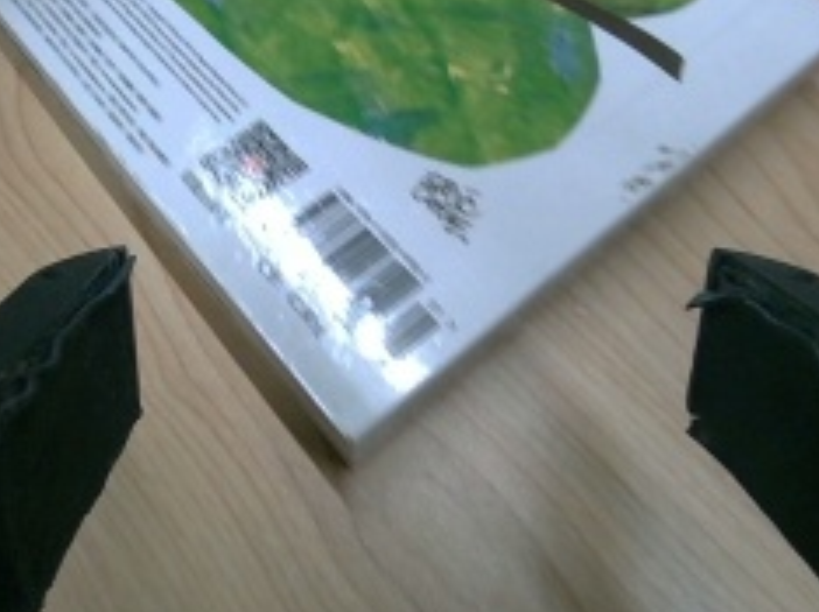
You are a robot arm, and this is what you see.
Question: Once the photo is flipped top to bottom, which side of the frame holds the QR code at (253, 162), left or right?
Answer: left

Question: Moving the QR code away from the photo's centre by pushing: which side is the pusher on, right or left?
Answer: right

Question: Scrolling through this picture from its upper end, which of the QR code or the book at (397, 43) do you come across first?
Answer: the book

